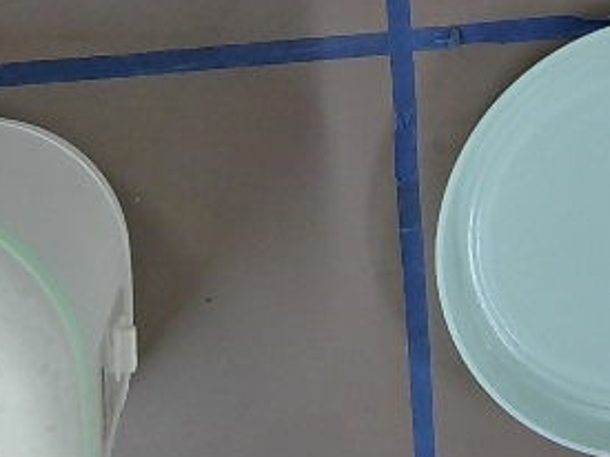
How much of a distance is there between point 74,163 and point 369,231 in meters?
0.135

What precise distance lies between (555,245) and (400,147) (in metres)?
0.081

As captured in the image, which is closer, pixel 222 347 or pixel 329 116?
pixel 329 116

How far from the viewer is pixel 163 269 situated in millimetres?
464

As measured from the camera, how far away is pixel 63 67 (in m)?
0.436

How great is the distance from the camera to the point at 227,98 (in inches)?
17.35

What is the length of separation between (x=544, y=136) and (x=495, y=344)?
9.5 centimetres

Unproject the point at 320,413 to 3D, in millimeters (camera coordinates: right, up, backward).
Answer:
(7, -85, -487)

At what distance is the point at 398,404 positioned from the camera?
48.6 cm

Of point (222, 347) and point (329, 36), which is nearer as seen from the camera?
point (329, 36)

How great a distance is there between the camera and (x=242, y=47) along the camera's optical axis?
434mm

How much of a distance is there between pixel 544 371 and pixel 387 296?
78 millimetres

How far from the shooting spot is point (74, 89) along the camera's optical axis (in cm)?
43.8

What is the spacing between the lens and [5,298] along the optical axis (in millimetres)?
287

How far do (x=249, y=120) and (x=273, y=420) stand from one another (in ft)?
0.466

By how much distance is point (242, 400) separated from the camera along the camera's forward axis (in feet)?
1.589

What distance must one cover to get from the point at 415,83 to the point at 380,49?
2.1 centimetres

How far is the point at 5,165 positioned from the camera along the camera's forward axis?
0.356 m

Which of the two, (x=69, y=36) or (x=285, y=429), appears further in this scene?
(x=285, y=429)

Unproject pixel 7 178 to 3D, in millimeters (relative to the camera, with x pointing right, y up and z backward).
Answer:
(-98, 17, -341)

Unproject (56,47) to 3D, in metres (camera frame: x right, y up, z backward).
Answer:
(-0.106, 0.077, -0.433)
